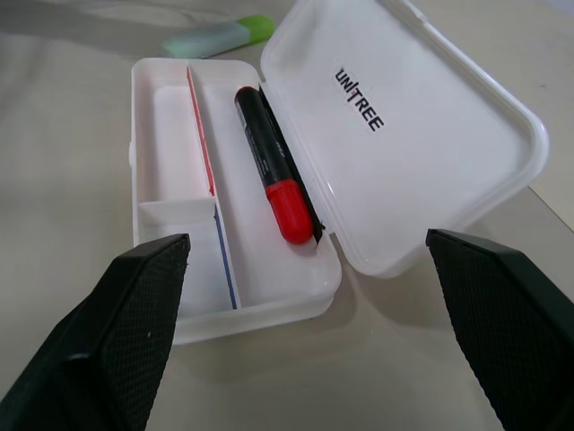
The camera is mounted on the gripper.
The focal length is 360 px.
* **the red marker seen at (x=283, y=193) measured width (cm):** 1.5
